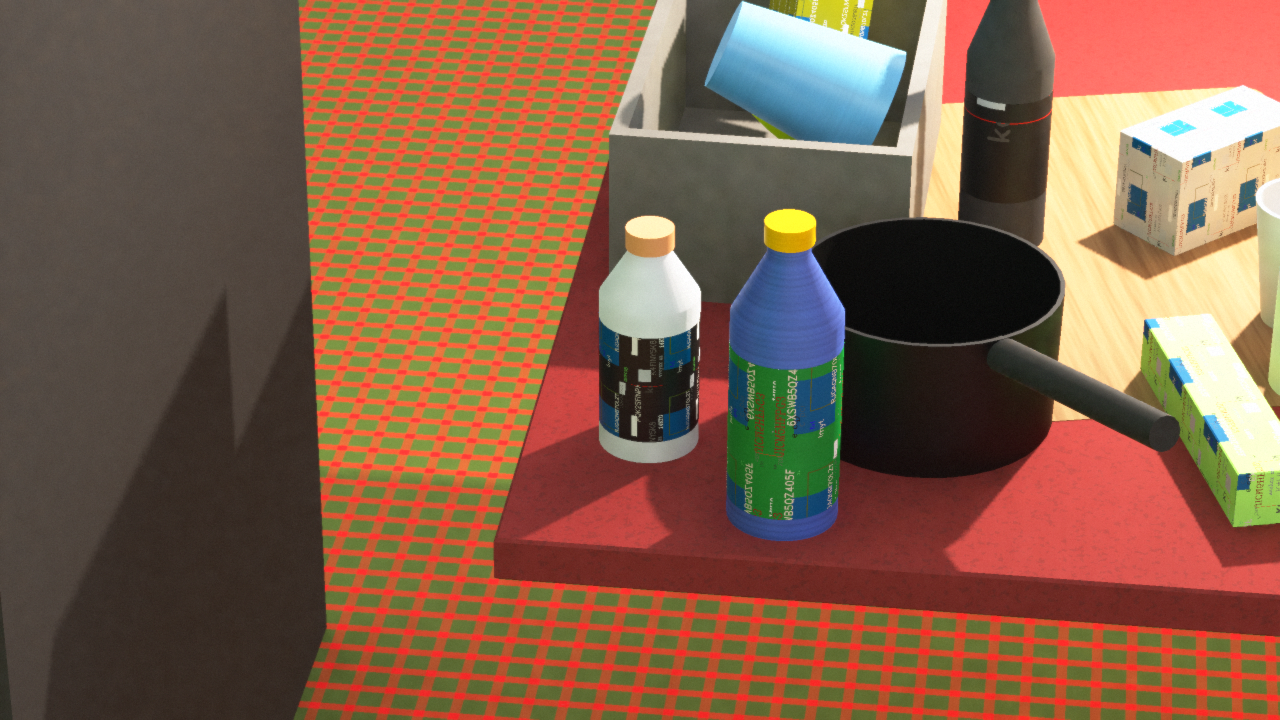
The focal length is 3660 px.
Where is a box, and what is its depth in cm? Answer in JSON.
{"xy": [1197, 170], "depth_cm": 249.6}
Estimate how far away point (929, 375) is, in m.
2.225
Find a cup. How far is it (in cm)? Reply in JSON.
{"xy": [805, 76], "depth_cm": 241.8}
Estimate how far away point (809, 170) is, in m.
2.399
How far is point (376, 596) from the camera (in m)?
3.373
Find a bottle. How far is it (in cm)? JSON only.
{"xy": [649, 349], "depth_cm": 223.8}
